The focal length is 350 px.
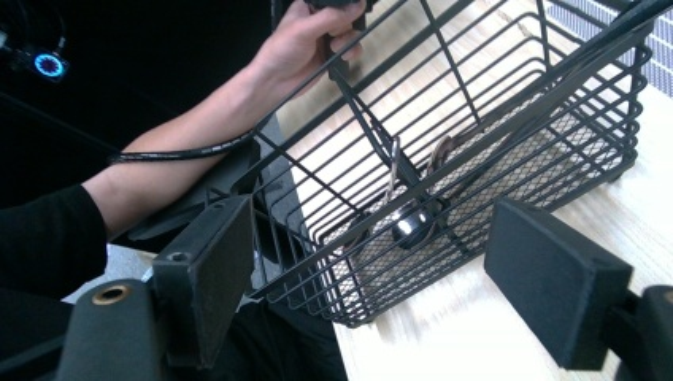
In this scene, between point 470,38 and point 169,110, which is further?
point 169,110

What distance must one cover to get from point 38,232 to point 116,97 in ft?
2.97

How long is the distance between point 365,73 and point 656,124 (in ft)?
0.86

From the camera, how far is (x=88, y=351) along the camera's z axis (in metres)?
0.05

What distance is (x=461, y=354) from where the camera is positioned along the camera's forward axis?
22.4cm

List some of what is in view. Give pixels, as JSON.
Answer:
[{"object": "basket", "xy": [491, 119]}]

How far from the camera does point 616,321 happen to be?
62 mm

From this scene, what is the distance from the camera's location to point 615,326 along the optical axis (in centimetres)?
6.3

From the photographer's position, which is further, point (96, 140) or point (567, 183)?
point (96, 140)

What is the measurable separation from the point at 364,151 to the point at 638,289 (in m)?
0.23

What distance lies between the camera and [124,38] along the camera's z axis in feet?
3.29

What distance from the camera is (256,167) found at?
0.21 metres

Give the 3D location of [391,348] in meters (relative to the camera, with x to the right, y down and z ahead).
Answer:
(0.040, 0.115, 0.251)

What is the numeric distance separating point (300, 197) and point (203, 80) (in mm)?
990

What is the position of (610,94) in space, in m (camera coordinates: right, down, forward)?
(0.190, -0.066, 0.237)

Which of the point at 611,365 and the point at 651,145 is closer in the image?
the point at 611,365

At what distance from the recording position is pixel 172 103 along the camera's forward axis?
1.21m

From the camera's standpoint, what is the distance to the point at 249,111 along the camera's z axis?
0.37 meters
